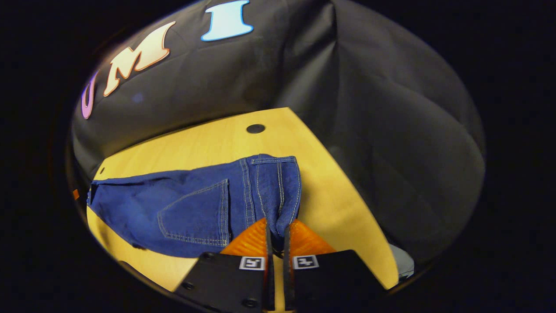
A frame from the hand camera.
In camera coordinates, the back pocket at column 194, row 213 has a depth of 169 mm.
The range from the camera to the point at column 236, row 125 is 415 mm.
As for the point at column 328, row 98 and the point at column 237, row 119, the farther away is the point at column 328, row 98.
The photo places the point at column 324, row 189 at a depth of 232 mm.
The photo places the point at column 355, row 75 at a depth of 401 mm.
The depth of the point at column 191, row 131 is 405 mm.
